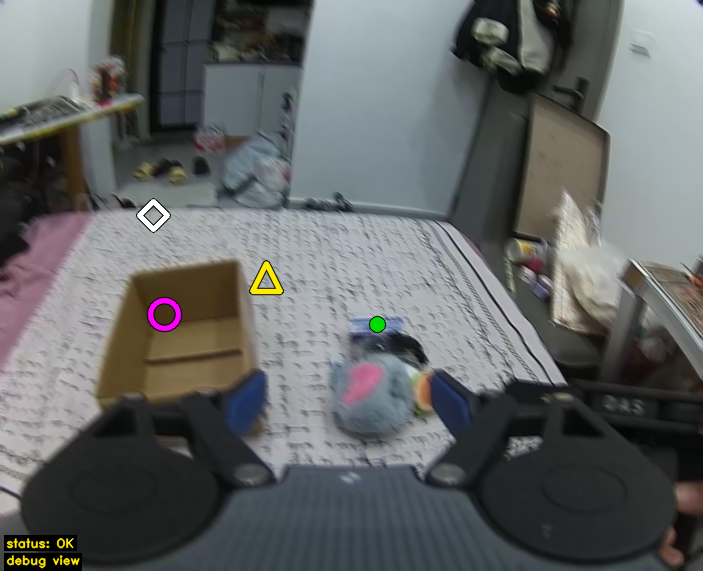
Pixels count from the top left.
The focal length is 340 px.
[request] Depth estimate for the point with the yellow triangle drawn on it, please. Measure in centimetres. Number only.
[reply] 56.4
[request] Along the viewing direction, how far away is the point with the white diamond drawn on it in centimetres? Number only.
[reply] 67.7
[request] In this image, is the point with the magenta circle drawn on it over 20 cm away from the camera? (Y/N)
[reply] Y
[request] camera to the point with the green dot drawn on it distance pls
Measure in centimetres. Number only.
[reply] 45.0
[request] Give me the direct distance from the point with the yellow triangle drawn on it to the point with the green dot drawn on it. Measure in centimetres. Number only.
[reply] 22.5
